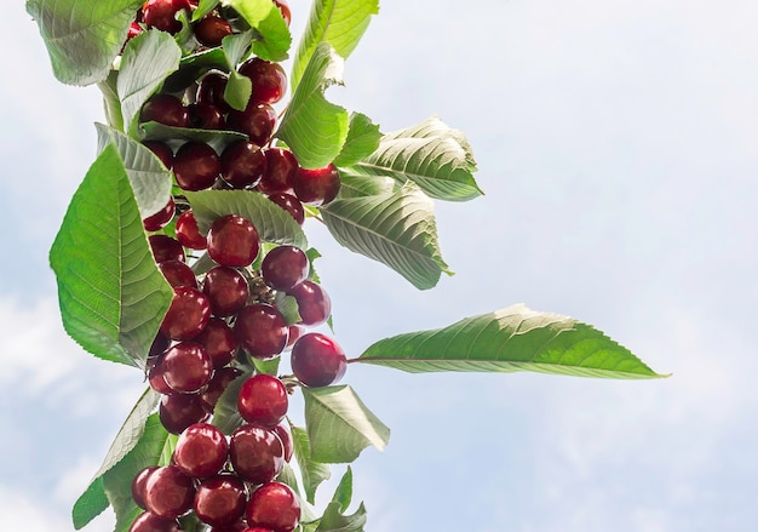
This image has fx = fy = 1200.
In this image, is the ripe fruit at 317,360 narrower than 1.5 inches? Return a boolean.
true
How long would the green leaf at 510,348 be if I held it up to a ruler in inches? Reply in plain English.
Best guess, 5.2 inches.
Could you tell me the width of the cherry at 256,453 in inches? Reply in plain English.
My estimate is 0.9 inches.
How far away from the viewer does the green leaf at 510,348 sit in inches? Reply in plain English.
Somewhere near 20.1 inches.
